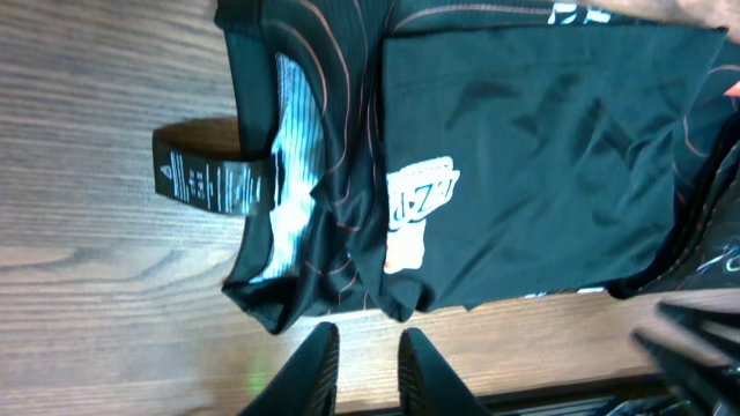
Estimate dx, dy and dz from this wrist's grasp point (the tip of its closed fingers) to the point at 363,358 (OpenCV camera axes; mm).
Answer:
(-5, 82, 194)

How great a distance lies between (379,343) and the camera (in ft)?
0.919

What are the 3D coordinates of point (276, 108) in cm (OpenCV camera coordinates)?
(-3.8, -4.1, 15.1)

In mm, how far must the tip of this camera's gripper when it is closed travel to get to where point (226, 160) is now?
93

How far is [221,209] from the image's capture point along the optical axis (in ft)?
0.523

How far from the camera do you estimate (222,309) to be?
8.61 inches

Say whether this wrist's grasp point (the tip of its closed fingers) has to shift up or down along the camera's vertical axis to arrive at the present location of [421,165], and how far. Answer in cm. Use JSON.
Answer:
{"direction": "up", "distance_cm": 5.3}

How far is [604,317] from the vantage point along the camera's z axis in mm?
337

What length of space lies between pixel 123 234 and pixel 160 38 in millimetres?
93

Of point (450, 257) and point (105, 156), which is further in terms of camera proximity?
point (450, 257)

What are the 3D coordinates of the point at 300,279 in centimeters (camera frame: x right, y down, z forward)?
(-4.0, 4.0, 21.2)

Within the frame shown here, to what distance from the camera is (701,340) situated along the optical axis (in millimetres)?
256

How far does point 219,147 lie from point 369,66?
2.77 inches

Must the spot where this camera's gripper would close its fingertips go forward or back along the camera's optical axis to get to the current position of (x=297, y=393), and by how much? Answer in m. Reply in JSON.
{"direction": "back", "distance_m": 0.035}

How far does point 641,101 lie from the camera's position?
0.610 ft

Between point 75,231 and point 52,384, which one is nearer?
point 75,231

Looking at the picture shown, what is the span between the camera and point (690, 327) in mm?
257

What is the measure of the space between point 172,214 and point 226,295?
0.197 ft

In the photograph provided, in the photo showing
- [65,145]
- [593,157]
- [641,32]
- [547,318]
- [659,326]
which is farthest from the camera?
[659,326]

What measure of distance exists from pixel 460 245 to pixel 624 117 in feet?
0.346

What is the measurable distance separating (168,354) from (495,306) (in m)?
0.228

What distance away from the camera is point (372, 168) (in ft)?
0.544

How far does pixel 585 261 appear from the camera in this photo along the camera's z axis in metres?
0.243

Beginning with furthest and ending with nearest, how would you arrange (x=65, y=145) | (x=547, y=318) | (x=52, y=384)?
(x=547, y=318) → (x=52, y=384) → (x=65, y=145)

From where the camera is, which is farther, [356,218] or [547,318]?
[547,318]

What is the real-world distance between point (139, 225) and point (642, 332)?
1.483 feet

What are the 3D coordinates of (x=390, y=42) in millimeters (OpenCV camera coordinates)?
(7, -62, 139)
